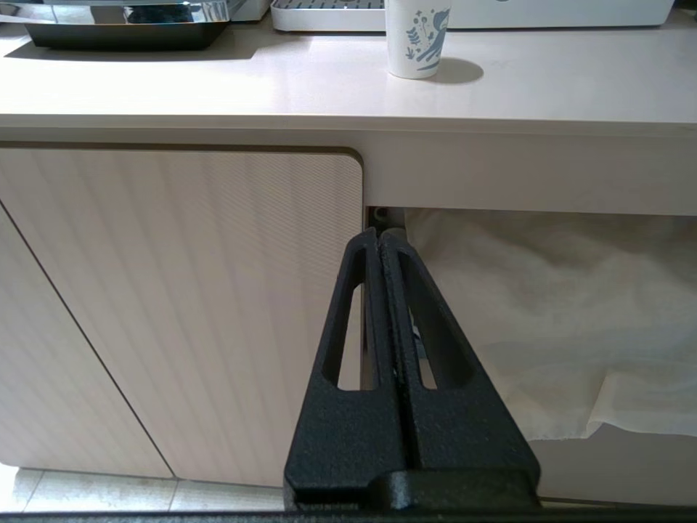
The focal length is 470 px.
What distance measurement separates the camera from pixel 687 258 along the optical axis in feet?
2.30

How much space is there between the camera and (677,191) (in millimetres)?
464

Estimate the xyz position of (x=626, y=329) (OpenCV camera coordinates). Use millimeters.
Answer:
(426, 104, 725)

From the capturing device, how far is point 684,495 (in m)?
0.93

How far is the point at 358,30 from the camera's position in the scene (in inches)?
23.03

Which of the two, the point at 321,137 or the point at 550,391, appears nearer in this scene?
the point at 321,137

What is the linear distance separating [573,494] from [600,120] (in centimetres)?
84.9

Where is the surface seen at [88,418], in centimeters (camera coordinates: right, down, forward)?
(-48.3, 29.0, 85.7)

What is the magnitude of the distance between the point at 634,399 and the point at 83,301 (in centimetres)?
82.9

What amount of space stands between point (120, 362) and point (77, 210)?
30.1cm

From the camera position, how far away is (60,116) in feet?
1.45

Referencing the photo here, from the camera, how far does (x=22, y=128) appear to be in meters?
0.46

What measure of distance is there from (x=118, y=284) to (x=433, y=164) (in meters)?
0.42

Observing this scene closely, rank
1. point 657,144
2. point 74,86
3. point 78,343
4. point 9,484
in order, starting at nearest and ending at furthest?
point 657,144
point 74,86
point 78,343
point 9,484

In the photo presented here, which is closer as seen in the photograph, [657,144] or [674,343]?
[657,144]

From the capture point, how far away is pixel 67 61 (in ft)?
1.77

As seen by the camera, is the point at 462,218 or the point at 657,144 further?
the point at 462,218

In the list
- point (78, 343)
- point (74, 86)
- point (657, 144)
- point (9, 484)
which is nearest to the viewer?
point (657, 144)

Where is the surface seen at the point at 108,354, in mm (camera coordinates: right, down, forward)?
(-365, 142, 706)

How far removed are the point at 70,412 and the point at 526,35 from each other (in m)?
0.95

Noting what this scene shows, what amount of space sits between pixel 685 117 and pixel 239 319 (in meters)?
0.53

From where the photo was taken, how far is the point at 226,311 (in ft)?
2.01

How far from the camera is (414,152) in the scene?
45.3 centimetres
